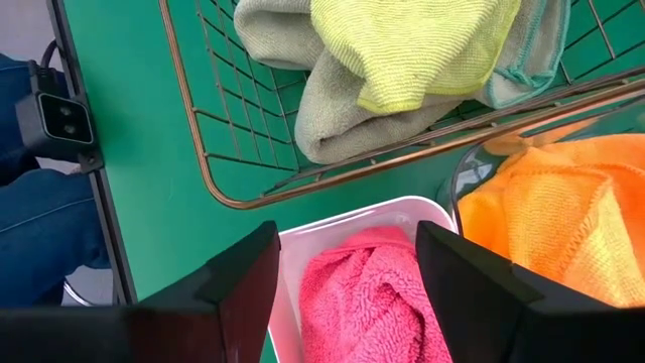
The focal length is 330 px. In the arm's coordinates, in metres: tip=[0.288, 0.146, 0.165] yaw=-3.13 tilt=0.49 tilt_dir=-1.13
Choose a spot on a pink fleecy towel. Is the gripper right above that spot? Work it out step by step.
Pink fleecy towel: at (368, 319)
Where the gripper would land: (373, 224)
Error right in the image ~ -0.003 m
Error up in the image ~ -0.055 m
Image right, in the arm's axes = (cos(yaw), sin(yaw)) = (cos(-3.13), sin(-3.13)) = (-1.000, -0.012)
Image up, in the arm's axes = (-sin(yaw), cos(yaw)) = (0.012, -1.000)
Move = error right * image right + error up * image up = -0.003 * (-1.000, -0.012) + (-0.055) * (0.012, -1.000) = (0.002, 0.055) m
Goal = tip + move = (0.288, 0.146) + (0.002, 0.055) = (0.290, 0.201) m
Distance to move = sqrt(0.002**2 + 0.055**2) = 0.055 m
Lined up (within 0.02 m)? 0.055 >= 0.02, so no
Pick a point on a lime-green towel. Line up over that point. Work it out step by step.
Lime-green towel: at (419, 45)
Where the gripper would land: (373, 224)
Error right in the image ~ 0.028 m
Error up in the image ~ 0.094 m
Image right, in the arm's axes = (cos(yaw), sin(yaw)) = (cos(-3.13), sin(-3.13)) = (-1.000, -0.012)
Image up, in the arm's axes = (-sin(yaw), cos(yaw)) = (0.012, -1.000)
Move = error right * image right + error up * image up = 0.028 * (-1.000, -0.012) + 0.094 * (0.012, -1.000) = (-0.027, -0.094) m
Goal = tip + move = (0.288, 0.146) + (-0.027, -0.094) = (0.261, 0.052) m
Distance to move = sqrt((-0.027)**2 + (-0.094)**2) = 0.098 m
Already lined up (within 0.02 m)? 0.098 >= 0.02, so no
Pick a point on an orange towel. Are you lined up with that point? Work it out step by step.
Orange towel: at (554, 215)
Where the gripper would land: (373, 224)
Error right in the image ~ 0.099 m
Error up in the image ~ 0.006 m
Image right, in the arm's axes = (cos(yaw), sin(yaw)) = (cos(-3.13), sin(-3.13)) = (-1.000, -0.012)
Image up, in the arm's axes = (-sin(yaw), cos(yaw)) = (0.012, -1.000)
Move = error right * image right + error up * image up = 0.099 * (-1.000, -0.012) + 0.006 * (0.012, -1.000) = (-0.099, -0.007) m
Goal = tip + move = (0.288, 0.146) + (-0.099, -0.007) = (0.189, 0.139) m
Distance to move = sqrt((-0.099)**2 + (-0.007)**2) = 0.099 m
Lined up (within 0.02 m)? 0.099 >= 0.02, so no
